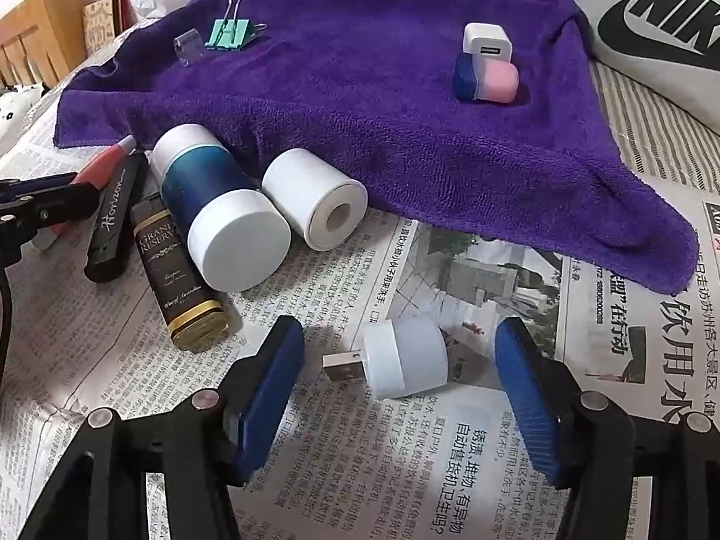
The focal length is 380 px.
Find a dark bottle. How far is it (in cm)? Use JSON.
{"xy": [176, 278], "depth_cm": 12.5}
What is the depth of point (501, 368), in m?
0.108
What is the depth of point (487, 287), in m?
0.136
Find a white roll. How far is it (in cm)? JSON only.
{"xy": [318, 201], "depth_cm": 12.5}
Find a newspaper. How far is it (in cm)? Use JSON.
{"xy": [454, 488], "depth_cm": 9.0}
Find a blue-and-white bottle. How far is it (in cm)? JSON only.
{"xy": [213, 204], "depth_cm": 11.5}
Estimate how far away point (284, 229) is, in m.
0.128
